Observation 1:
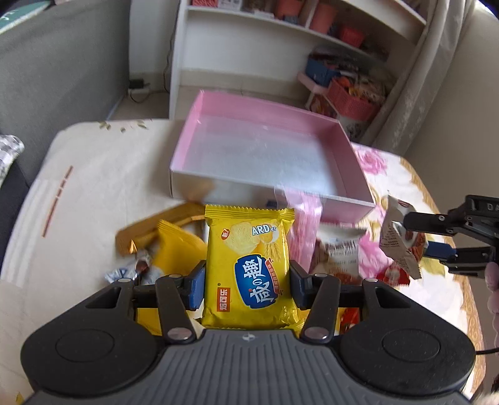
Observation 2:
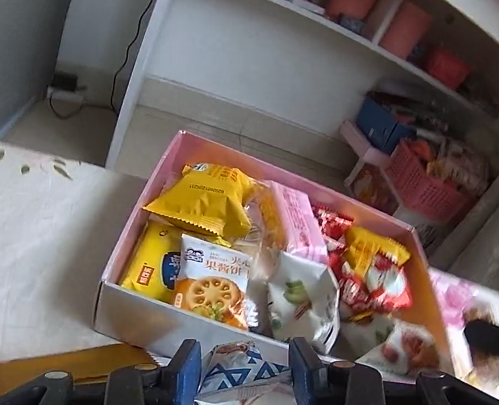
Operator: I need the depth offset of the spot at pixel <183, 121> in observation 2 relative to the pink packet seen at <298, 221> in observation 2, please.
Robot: around 84.4 centimetres
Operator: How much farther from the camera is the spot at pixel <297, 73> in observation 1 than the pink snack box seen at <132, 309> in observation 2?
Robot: 85.4 centimetres
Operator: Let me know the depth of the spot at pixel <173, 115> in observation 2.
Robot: around 115.5 centimetres
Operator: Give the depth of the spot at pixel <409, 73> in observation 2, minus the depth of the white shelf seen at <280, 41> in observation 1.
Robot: 21.8 centimetres
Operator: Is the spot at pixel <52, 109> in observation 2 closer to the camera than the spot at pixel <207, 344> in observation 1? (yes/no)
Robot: no
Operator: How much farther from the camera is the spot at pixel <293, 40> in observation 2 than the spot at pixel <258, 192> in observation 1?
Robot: 82.2 centimetres
